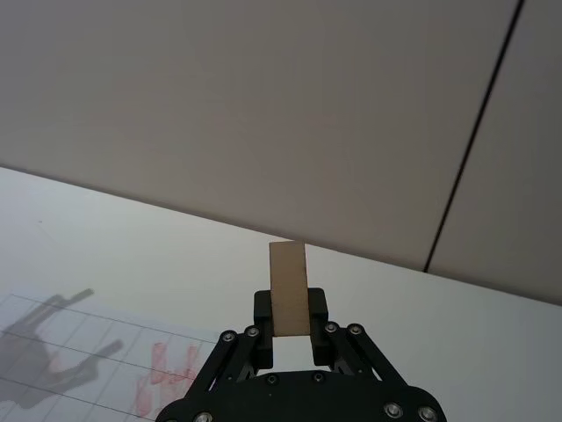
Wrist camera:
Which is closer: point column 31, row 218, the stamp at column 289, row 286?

the stamp at column 289, row 286

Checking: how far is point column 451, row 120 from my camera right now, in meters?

0.301 meters

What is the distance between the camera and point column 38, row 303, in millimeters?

356 millimeters

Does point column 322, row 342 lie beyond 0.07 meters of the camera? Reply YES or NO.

YES

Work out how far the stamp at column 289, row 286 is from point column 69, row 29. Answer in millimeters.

382 millimeters

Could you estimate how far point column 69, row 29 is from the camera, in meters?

0.366 meters

